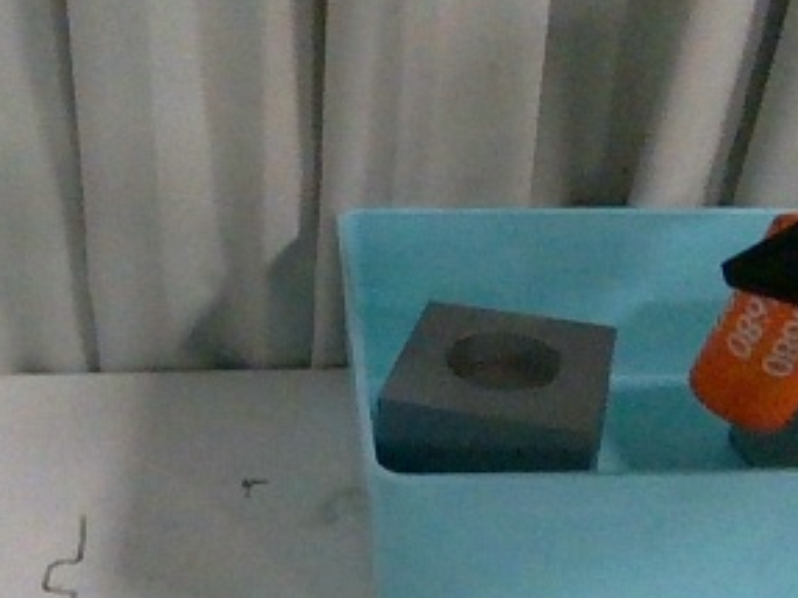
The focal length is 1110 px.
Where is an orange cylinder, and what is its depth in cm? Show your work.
Location: (771, 349)
Endpoints: (729, 418), (792, 307)
Size in pixels = √((792 − 729)² + (418 − 307)²) = 128 px
Physical size ≈ 5.2 cm
Depth = focal length × physical size ÷ size in pixels = 1110 × 5.2 ÷ 128 = 45.1 cm
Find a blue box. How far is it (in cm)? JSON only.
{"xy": [665, 557], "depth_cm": 40.3}
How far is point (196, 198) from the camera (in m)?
0.570
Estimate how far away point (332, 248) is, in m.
0.589
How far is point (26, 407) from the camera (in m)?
0.602
